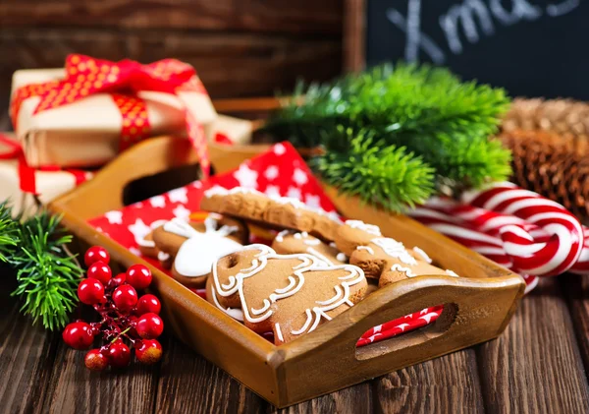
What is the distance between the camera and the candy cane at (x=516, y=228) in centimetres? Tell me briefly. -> 77.2 cm or so.
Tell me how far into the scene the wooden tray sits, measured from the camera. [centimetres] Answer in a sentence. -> The camera is 64.6 cm from the wooden tray.
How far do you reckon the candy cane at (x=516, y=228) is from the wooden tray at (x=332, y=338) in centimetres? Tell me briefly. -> Best guess: 18.7 cm.
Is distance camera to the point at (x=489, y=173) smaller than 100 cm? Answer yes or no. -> Yes.
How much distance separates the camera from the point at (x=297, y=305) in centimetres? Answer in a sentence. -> That's 66.9 cm.
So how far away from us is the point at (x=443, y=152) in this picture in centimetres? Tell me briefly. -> Maybe 83.5 cm.
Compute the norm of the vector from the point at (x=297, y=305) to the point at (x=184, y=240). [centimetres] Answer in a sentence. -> I'd say 10.8 cm.
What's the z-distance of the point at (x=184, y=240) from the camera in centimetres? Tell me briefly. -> 74.3 cm.
